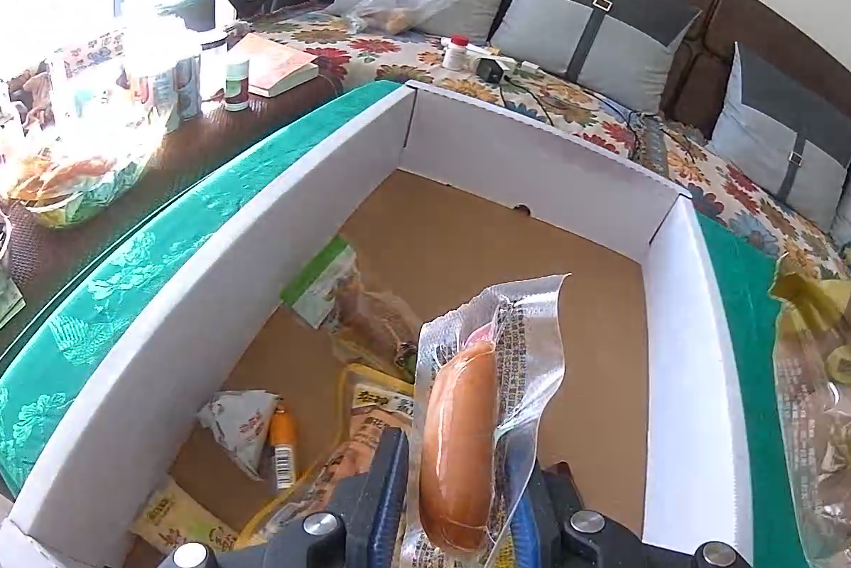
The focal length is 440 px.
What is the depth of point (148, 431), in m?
0.18
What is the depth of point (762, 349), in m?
0.43
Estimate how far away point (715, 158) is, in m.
1.10
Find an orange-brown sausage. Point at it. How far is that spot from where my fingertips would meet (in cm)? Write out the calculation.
Where the fingertips would meet: pixel (453, 442), depth ~ 13.1 cm
Orange-brown sausage: pixel (460, 451), depth ~ 10.5 cm
Ahead = object depth - fingertip depth = 10.5 - 13.1 = -2.6 cm
Right of the fingertips ~ 0.2 cm
Down from the fingertips ~ -0.4 cm
Straight-line distance = sqrt(ahead**2 + right**2 + down**2) = sqrt((-2.6)**2 + 0.2**2 + (-0.4)**2) = 2.6 cm
